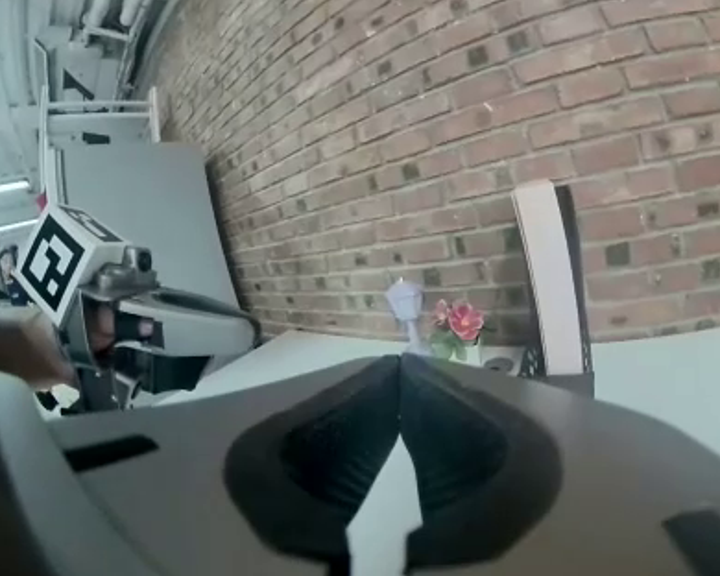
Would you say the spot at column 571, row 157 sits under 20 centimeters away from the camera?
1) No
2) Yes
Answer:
1) No
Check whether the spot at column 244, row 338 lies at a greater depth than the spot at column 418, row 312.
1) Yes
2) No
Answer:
2) No
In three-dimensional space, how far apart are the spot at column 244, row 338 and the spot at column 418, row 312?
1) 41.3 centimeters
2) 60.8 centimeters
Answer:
1) 41.3 centimeters
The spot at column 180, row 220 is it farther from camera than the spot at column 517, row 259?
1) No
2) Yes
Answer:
2) Yes
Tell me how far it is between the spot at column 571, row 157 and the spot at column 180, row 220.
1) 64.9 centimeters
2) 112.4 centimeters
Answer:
2) 112.4 centimeters
